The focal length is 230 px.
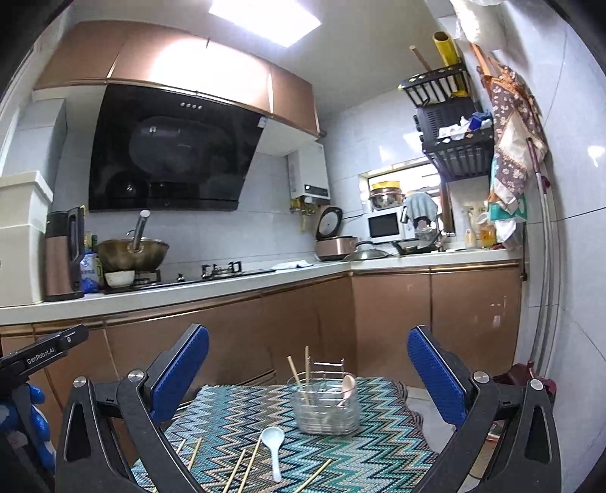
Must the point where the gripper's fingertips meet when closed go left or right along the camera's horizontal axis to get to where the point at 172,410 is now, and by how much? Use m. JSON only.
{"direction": "left", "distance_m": 0.058}

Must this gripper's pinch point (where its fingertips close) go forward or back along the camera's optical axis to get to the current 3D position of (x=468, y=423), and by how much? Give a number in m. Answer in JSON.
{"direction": "back", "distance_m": 0.083}

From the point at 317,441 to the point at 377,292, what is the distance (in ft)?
2.931

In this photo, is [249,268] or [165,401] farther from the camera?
[249,268]

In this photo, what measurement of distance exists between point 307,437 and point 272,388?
248 millimetres

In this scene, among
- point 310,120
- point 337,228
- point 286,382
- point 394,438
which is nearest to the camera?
point 394,438

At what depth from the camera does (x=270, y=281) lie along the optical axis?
34.27 inches

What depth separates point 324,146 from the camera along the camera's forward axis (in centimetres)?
201.8

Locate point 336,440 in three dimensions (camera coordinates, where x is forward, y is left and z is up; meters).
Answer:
(0.382, -0.059, -0.384)

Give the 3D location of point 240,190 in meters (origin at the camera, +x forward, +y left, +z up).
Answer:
(1.307, 0.403, 0.401)

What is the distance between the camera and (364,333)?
4.104 ft

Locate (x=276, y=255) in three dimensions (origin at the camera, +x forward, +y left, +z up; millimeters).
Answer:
(1631, 226, 23)

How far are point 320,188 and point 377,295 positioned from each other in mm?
1024

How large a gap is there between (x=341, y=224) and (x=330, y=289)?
929 millimetres

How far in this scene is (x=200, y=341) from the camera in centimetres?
10.6

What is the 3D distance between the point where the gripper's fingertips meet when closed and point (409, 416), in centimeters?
48.9

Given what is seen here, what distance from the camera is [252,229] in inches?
58.93

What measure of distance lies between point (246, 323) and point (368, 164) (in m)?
1.567

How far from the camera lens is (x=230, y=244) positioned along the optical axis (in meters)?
1.370

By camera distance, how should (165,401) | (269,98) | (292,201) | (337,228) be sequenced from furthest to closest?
(337,228) → (292,201) → (269,98) → (165,401)

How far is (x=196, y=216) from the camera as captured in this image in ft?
4.004

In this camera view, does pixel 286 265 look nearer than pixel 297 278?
No

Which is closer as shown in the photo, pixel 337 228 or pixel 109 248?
pixel 109 248

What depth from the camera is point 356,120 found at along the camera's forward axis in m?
1.771

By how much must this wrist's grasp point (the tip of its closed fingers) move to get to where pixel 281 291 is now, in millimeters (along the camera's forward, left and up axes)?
(791, 107, -97)

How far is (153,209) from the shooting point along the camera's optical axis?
0.992 metres

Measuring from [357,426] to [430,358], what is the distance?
0.458 m
